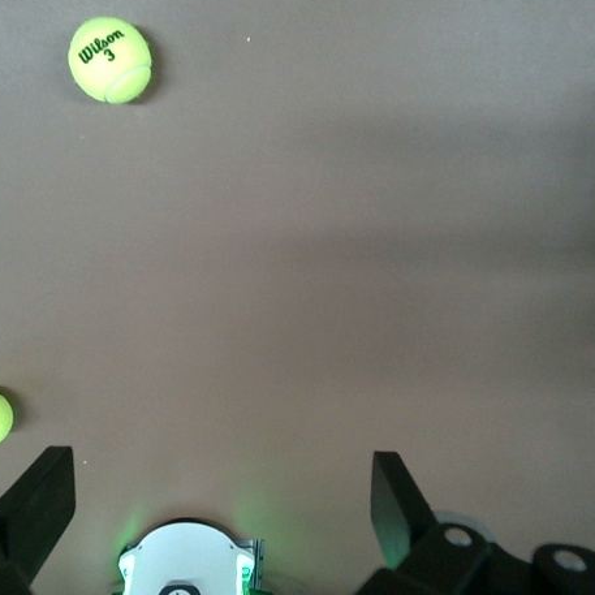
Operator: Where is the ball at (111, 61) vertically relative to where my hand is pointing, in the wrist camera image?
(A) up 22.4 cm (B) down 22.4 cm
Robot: A
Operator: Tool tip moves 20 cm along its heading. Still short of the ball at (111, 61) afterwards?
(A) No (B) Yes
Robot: B
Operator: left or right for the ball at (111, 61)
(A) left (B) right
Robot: A
